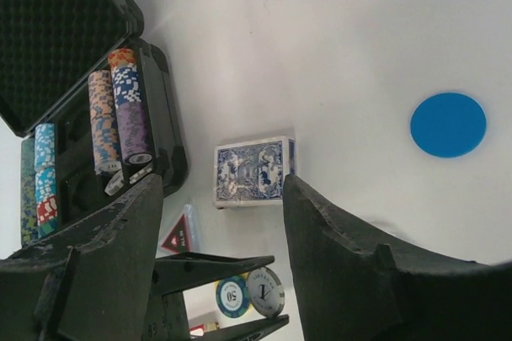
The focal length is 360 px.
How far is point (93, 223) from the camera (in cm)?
9.2
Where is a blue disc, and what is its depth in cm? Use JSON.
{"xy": [447, 125], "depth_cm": 27.4}
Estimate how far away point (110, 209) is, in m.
0.10
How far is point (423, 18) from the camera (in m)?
0.30
